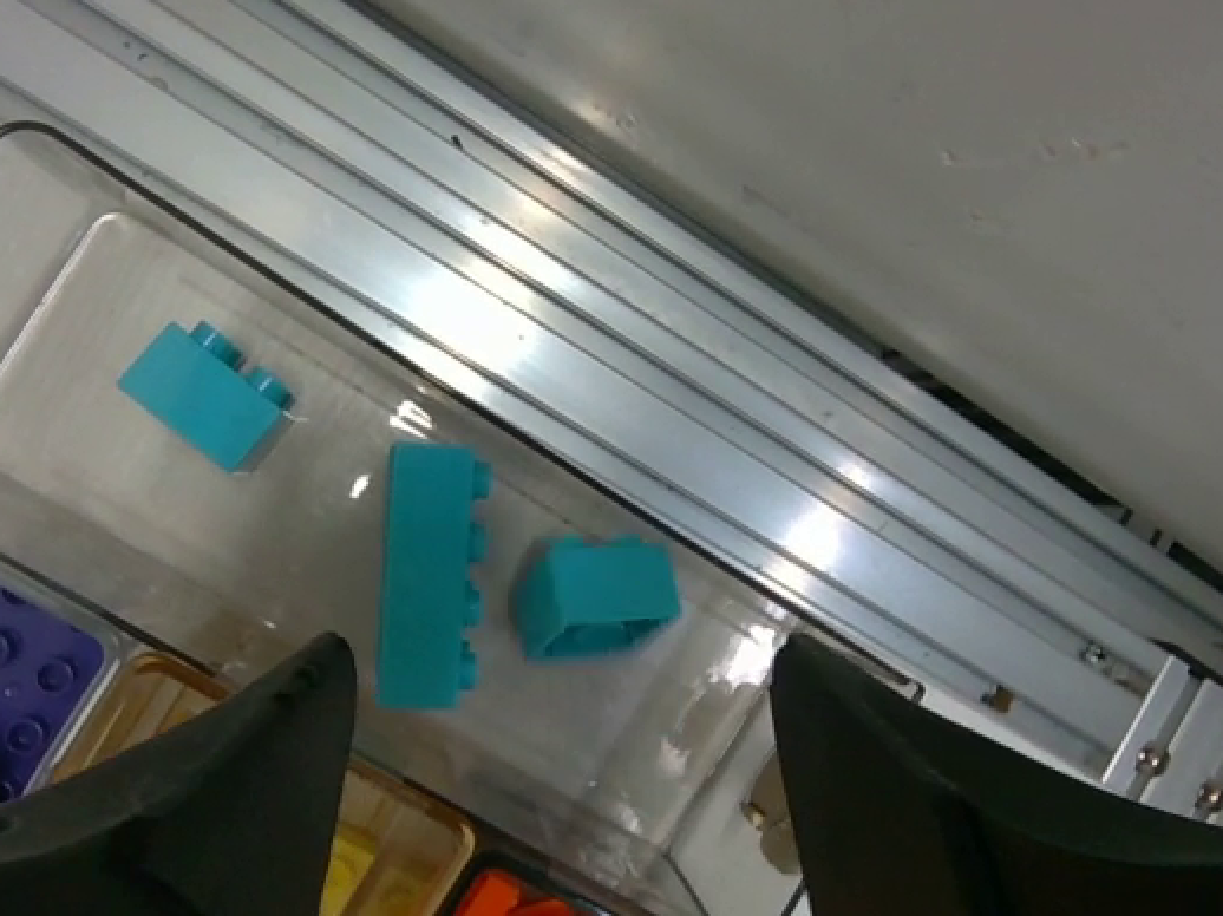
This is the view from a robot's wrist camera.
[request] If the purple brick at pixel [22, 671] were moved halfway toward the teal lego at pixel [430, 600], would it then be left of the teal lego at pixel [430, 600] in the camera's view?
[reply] Yes
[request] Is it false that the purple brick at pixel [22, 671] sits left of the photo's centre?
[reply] No
